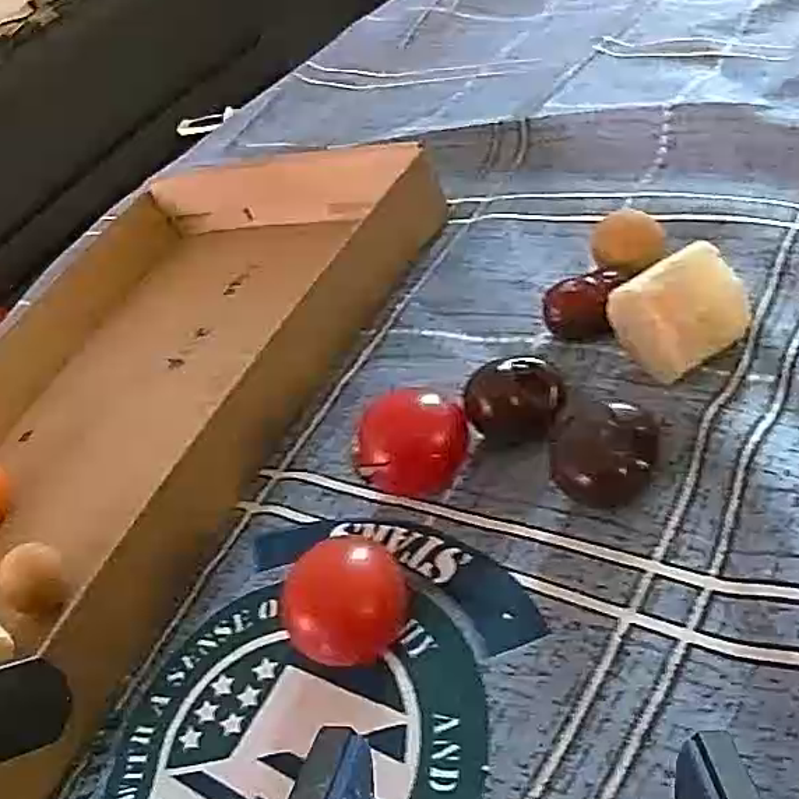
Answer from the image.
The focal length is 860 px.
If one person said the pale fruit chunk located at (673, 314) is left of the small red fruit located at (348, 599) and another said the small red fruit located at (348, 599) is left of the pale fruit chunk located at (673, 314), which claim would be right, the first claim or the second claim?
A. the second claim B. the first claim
A.
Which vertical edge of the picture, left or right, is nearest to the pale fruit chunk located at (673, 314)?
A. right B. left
A.
